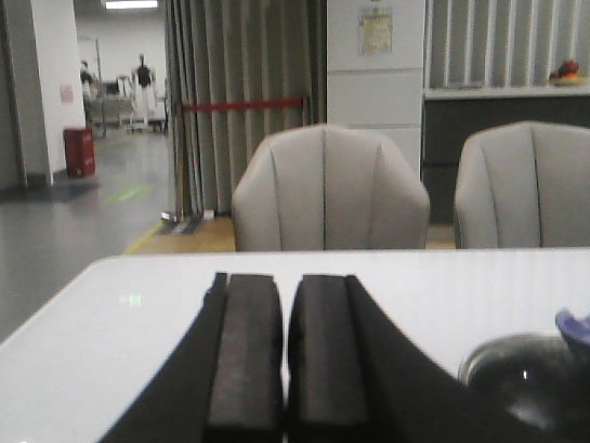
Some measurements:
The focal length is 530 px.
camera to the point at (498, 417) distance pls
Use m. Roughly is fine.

0.07 metres from the camera.

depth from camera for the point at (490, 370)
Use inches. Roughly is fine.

Approximately 16 inches.

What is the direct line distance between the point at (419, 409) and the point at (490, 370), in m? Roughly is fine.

Best guess: 0.36 metres.

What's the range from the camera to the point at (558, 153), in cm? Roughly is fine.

Around 130 centimetres.

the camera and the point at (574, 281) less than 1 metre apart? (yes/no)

yes

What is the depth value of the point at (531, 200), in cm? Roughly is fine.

130 centimetres.

